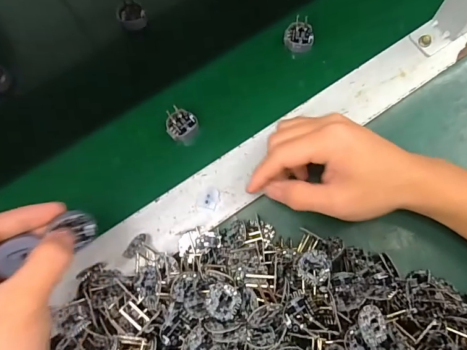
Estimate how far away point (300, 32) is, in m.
0.35
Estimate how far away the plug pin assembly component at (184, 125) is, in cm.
34.8
